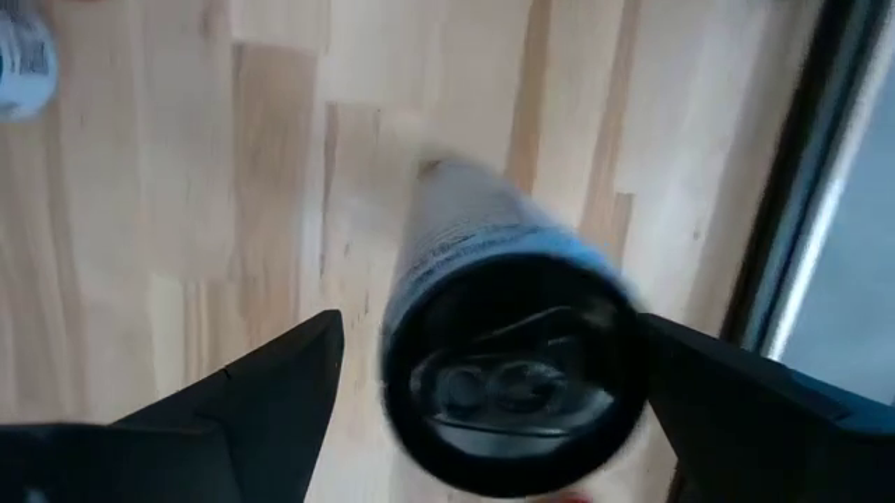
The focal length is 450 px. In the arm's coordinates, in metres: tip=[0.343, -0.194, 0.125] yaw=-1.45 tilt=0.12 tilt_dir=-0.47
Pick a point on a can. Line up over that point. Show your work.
Can: pixel (513, 376)
Going straight down, the gripper lands at: (499, 328)
Offset right in the image ≈ 0.000 m
Offset up in the image ≈ -0.001 m
Image right, in the arm's axes = (cos(yaw), sin(yaw)) = (cos(-1.45), sin(-1.45)) = (0.121, -0.993)
Image up, in the arm's axes = (-sin(yaw), cos(yaw)) = (0.993, 0.121)
Move = offset right × image right + offset up × image up = 0.000 × (0.121, -0.993) + (-0.001) × (0.993, 0.121) = (-0.001, 0.000) m
Goal = tip + move = (0.343, -0.194) + (-0.001, 0.000) = (0.342, -0.194) m
Distance to move = √((-0.001)² + 0.000²) = 0.001 m
Lined up before moving (within 0.02 m)? 0.001 < 0.02, so yes
